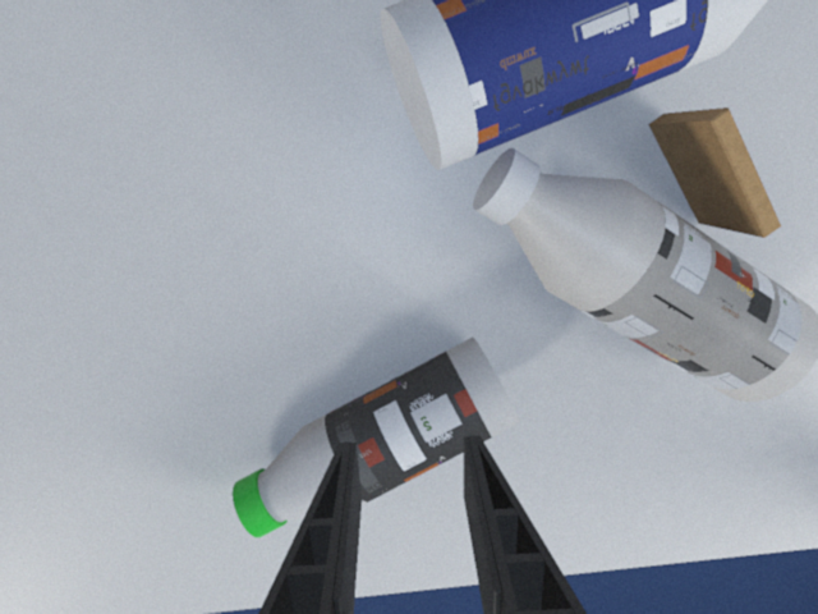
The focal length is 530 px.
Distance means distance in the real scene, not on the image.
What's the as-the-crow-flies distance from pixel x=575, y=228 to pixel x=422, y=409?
10 cm
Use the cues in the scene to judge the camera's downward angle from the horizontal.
71 degrees
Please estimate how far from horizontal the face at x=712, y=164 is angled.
90 degrees
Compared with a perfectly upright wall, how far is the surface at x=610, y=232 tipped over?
62 degrees
